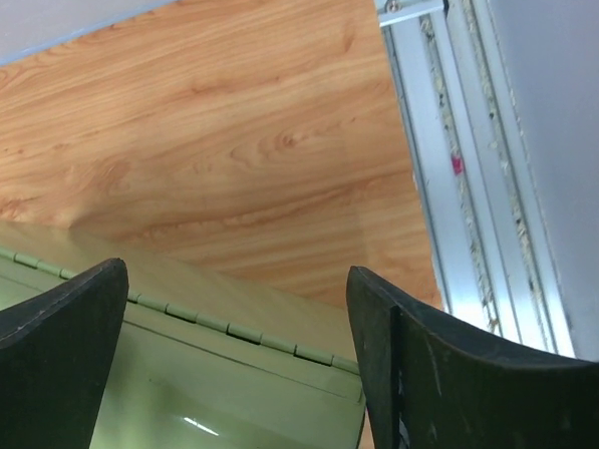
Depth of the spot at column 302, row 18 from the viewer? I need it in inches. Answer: 13.4 in
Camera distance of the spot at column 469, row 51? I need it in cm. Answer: 34.5 cm
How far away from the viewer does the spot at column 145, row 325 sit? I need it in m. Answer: 0.143 m
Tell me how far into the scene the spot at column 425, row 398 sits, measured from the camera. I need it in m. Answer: 0.082 m
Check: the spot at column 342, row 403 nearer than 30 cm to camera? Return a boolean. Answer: true
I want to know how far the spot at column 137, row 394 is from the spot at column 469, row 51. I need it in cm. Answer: 33.6 cm
